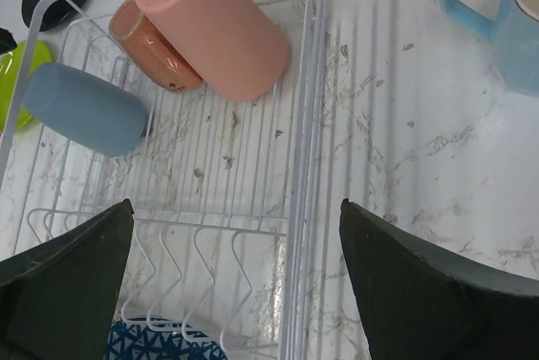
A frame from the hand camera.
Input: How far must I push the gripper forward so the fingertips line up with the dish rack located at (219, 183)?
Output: Roughly 14.8 cm.
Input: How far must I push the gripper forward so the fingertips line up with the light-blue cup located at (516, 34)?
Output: Roughly 11.6 cm.
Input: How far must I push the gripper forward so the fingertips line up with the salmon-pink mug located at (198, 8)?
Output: Roughly 17.1 cm.
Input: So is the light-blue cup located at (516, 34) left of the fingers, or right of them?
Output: I'm going with right.
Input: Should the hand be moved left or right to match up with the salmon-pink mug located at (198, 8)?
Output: Left, that's it.
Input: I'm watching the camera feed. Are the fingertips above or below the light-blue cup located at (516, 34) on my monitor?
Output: The fingertips appear below the light-blue cup located at (516, 34) in the camera image.
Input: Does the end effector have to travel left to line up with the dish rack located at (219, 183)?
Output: Yes.
